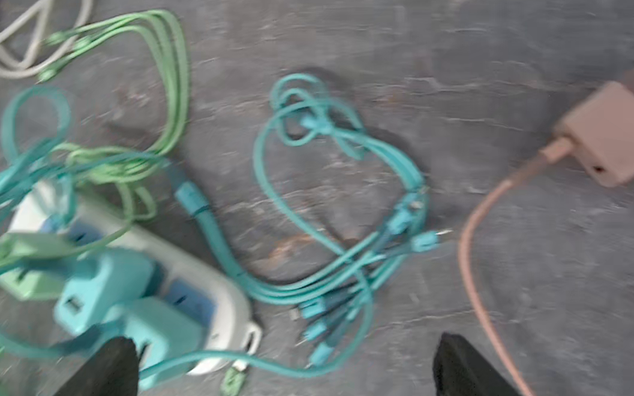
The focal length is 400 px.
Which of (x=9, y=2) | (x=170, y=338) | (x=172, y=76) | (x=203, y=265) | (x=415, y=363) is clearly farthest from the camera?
(x=9, y=2)

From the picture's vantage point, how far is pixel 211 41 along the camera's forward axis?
30.5 cm

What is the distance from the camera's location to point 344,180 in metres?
0.269

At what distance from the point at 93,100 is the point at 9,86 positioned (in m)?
0.102

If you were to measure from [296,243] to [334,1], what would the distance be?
16.8cm

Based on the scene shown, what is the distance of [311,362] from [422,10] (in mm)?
225

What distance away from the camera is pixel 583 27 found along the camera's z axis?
9.81 inches

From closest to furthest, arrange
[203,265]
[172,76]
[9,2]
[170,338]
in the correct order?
[170,338], [203,265], [172,76], [9,2]

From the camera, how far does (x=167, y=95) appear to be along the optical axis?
307 mm

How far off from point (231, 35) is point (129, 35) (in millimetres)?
98

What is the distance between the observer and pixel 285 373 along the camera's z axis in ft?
0.838

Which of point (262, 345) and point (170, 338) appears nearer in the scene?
point (170, 338)

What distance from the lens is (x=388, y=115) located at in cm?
26.8

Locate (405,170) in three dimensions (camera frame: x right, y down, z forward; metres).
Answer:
(0.052, -0.017, 0.249)

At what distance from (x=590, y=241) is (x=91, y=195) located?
33.0cm

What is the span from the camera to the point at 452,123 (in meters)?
0.259

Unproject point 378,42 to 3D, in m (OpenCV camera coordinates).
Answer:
(0.042, -0.103, 0.275)

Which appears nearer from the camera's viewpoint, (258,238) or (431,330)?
(431,330)

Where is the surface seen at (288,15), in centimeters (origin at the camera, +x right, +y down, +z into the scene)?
(-2.2, -13.2, 29.3)

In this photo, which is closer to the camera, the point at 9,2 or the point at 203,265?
the point at 203,265

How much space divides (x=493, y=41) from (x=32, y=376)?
0.392m

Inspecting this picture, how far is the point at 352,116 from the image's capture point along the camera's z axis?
0.876 ft

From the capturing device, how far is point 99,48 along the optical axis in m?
0.329
